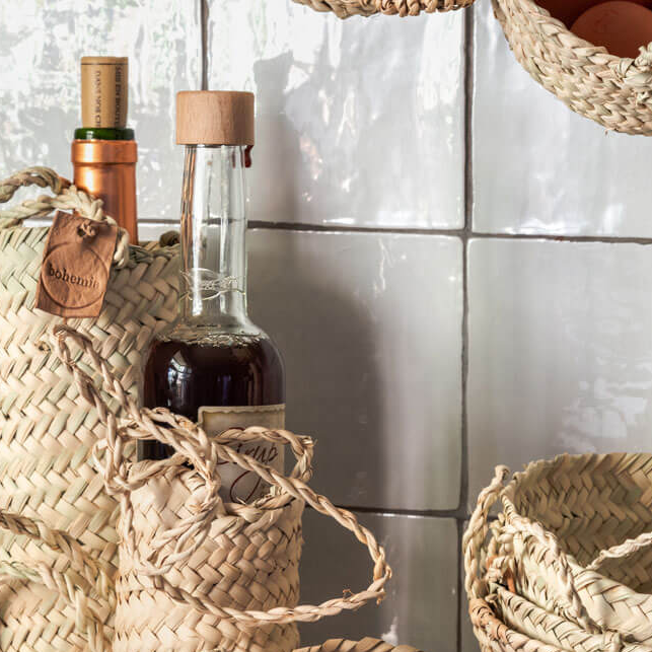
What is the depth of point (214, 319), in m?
0.922
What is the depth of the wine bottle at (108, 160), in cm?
98.4
